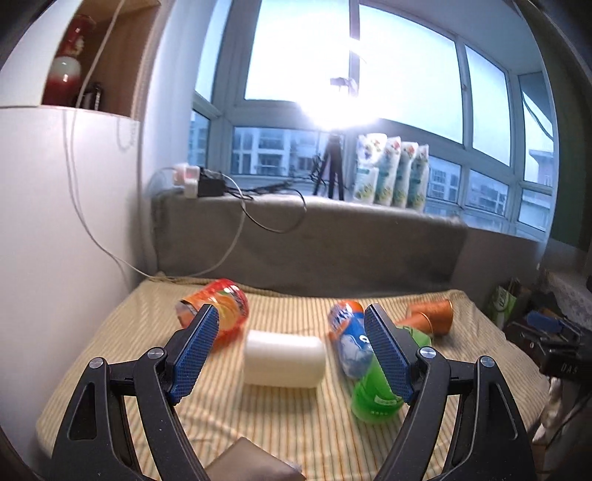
Judging from the image, how far is pixel x=262, y=318 from pixel x=425, y=191? Measure in cm. Roughly is fine. Just the number.
63
Which sits further from the lens, pixel x=425, y=191 or pixel x=407, y=117?
pixel x=407, y=117
How far is pixel x=268, y=263 from where the picture was taken? Measure in cm. Roughly is fine. Just the number.
51
what depth is pixel x=190, y=335 at
Measure in cm. Roughly is fine. Just the number.
8
is pixel x=421, y=281 closer than 29 cm to the camera
Reply YES or NO.
NO
